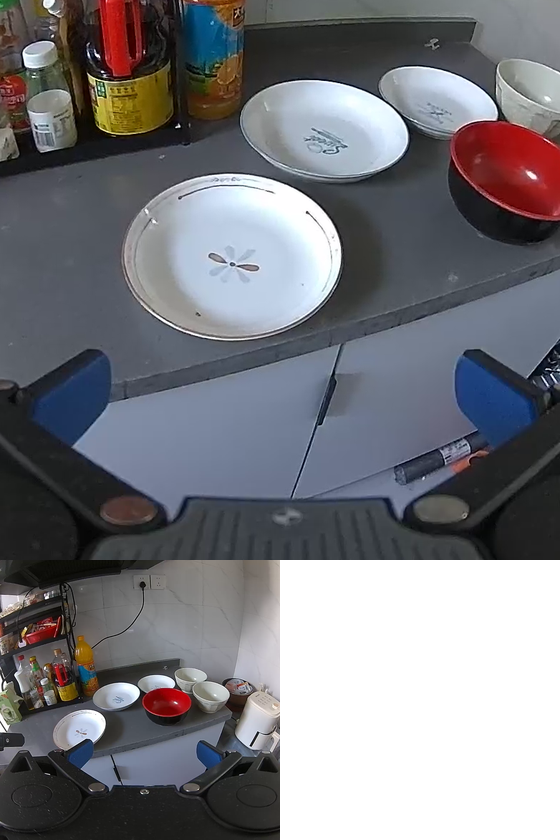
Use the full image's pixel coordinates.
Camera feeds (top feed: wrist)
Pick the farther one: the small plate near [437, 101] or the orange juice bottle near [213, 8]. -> small plate
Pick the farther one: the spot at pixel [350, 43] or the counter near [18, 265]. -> spot at pixel [350, 43]
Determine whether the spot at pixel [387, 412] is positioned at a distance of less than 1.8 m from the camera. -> yes
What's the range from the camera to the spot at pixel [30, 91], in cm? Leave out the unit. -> 55.4
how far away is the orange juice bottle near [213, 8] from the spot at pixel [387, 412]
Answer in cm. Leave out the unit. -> 60.1
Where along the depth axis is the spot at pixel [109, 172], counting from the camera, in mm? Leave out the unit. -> 609
